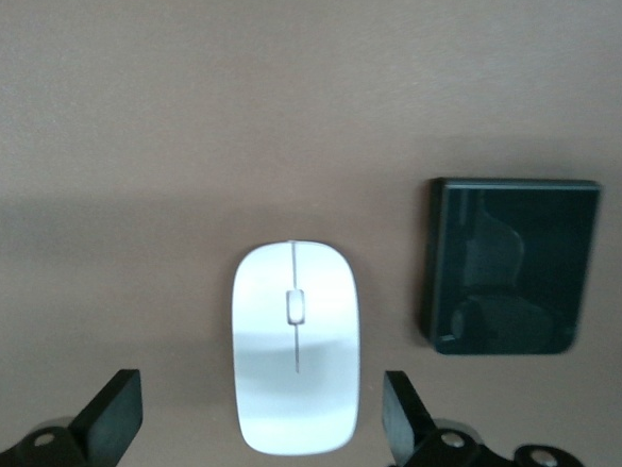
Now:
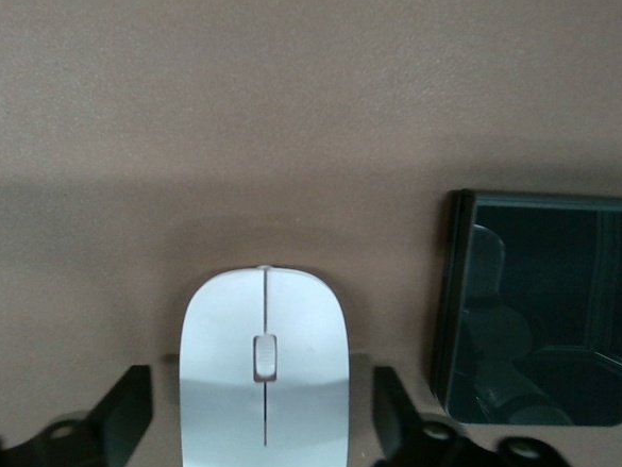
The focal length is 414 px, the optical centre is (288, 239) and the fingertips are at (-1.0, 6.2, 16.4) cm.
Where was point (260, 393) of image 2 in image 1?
[292, 334]
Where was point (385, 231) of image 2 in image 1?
[381, 211]
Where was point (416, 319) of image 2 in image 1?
[407, 279]
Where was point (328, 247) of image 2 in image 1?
[338, 225]
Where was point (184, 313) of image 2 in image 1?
[233, 277]
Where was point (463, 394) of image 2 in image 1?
[444, 333]
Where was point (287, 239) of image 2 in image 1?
[307, 220]
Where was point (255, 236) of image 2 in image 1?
[283, 218]
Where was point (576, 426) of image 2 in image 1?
[534, 354]
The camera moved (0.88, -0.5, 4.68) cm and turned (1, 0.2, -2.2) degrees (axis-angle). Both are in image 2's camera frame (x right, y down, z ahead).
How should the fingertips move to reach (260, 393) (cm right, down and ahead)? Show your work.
Match in image 1: (292, 334)
Lens distortion: small
Without the rotation = (292, 334) rotated by (-1, -0.2, 2.2) degrees = (287, 342)
Shift in y = 342 − 393 = -51 px
Pixels from centre = 342 − 239 = 103 px
Depth = (focal length × move down − pixels from centre × move ahead) ÷ shift = (414 × (-0.5) − 103 × 4.68) ÷ (-51) = (-207 − 482.04) ÷ (-51) = -689.04 ÷ (-51) = 13.5 cm
Right of the camera = (x − centre x) × depth ÷ focal length = (260 − 288) × 13.5 ÷ 414 = -0.9 cm
Down from the camera = (y − centre y) × depth ÷ focal length = (393 − 239) × 13.5 ÷ 414 = 5.0 cm
Offset = (right, down, depth) − fingertips = (-0.9, 5.0, 13.5) − (-1.0, 6.2, 16.4) = (0.1, -1.2, -2.9) cm
Between the fingers? maybe
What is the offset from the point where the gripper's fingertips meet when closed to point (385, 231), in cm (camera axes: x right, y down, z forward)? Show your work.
Match in image 1: (381, 211)
Lens distortion: small
Without the rotation = (381, 211) rotated by (-1, -0.2, 2.2) degrees = (380, 222)
Shift in y = 222 − 231 = -9 px, too small to triangulate
Estimated depth ≈ 14.6 cm
Right of the camera = (x − centre x) × depth ÷ focal length = (385 − 288) × 14.6 ÷ 414 = 3.4 cm
Down from the camera = (y − centre y) × depth ÷ focal length = (231 − 239) × 14.6 ÷ 414 = -0.3 cm
Offset = (right, down, depth) − fingertips = (3.4, -0.3, 14.6) − (-1.0, 6.2, 16.4) = (4.4, -6.5, -1.8) cm
Between the fingers? no
